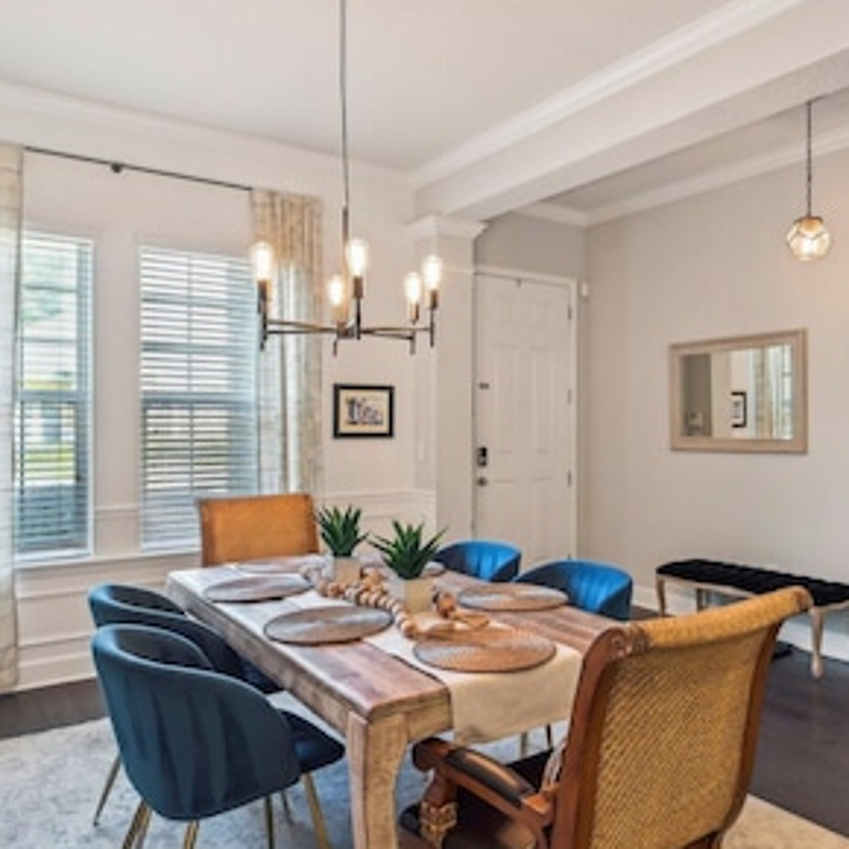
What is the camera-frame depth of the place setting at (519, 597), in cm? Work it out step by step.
Opposite edges: (456, 599), (566, 596)
Physical size parallel to the image plane: about 37.1 cm
Apparent size = sqrt((566 - 456)^2 + (599 - 596)^2) = 110 px
Focal length: about 790 px
Distance from the camera = focal length * physical size / apparent size = 790 * 37.1 / 110 = 266.4 cm
